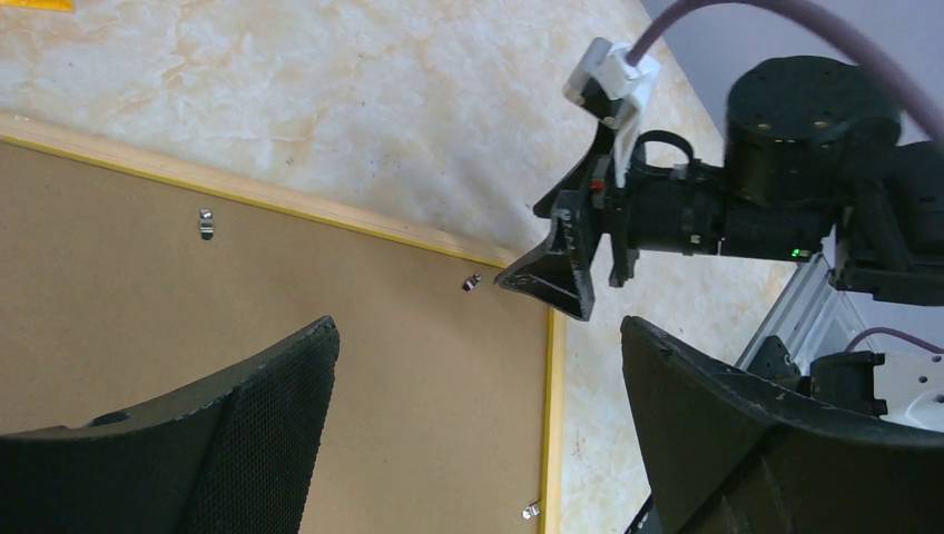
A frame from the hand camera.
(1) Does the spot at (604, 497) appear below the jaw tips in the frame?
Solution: Yes.
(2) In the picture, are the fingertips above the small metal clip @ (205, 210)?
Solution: No.
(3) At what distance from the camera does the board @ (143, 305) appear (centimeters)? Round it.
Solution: The board @ (143, 305) sits about 30 cm away.
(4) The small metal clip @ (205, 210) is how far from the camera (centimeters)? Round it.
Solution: Roughly 33 cm.
